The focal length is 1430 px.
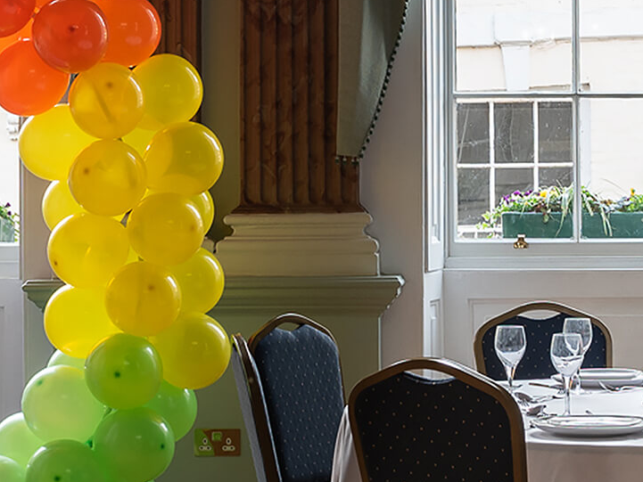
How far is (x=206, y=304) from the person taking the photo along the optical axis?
3329 millimetres

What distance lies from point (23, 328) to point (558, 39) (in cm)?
193

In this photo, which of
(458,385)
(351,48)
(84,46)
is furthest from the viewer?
(351,48)

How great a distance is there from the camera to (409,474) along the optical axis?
7.79 ft

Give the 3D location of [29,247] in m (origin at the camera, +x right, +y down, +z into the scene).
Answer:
(-0.86, 0.02, 4.18)

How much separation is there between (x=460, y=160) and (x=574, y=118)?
15.3 inches

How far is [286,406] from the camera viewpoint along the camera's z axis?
10.5ft

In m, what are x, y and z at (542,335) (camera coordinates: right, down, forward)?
(0.60, 0.26, 3.90)

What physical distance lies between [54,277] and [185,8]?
34.0 inches

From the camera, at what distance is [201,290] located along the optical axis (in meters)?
3.30

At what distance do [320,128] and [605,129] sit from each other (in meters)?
1.04

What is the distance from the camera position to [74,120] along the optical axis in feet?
10.4

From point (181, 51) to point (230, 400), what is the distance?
1.03 meters

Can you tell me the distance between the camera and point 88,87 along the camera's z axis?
3.07 meters

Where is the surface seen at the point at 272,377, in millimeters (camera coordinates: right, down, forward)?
(-109, 302, 3155)

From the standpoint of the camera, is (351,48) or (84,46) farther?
(351,48)

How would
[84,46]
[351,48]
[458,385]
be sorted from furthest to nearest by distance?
[351,48] > [84,46] > [458,385]

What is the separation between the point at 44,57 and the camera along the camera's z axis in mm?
3059

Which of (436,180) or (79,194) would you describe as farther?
(436,180)

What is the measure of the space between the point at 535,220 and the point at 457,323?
425 millimetres

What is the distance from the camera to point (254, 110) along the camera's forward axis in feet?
13.6

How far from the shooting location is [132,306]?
10.2 ft

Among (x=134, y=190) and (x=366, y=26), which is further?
(x=366, y=26)
